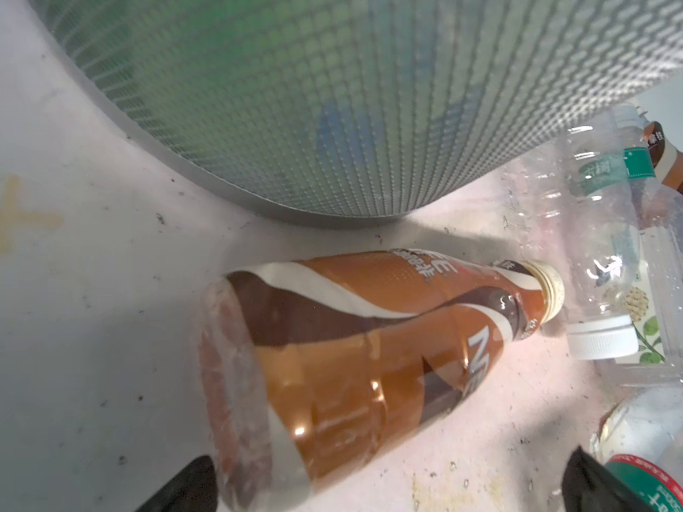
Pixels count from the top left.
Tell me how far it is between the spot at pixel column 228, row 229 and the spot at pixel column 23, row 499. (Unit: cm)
around 9.0 cm
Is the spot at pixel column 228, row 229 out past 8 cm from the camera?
yes
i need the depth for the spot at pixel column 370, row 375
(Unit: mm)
around 84 mm
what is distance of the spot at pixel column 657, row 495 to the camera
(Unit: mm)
around 138 mm
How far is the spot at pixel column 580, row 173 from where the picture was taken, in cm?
around 19.5 cm
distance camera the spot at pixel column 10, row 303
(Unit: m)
around 0.116 m
